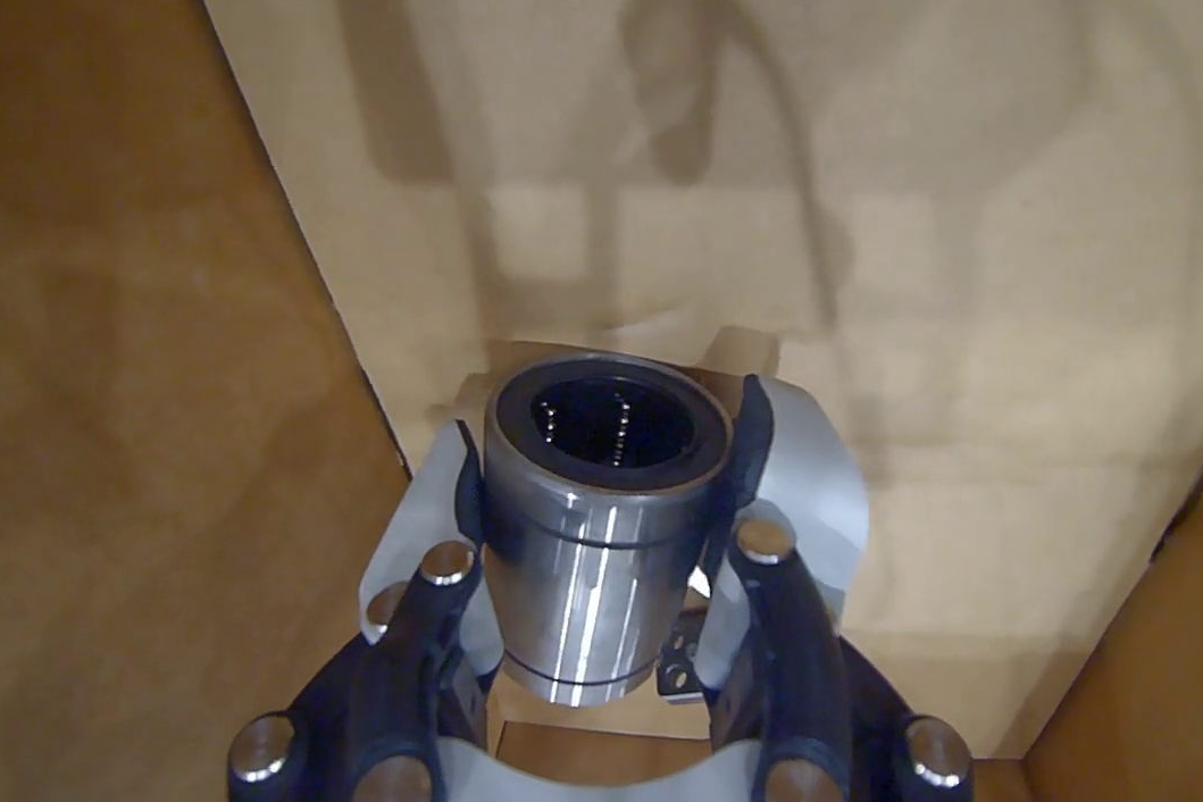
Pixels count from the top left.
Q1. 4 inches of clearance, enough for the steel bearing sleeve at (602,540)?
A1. Yes

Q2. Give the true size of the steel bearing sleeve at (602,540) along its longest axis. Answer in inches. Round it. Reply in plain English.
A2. Looks like 3 inches.

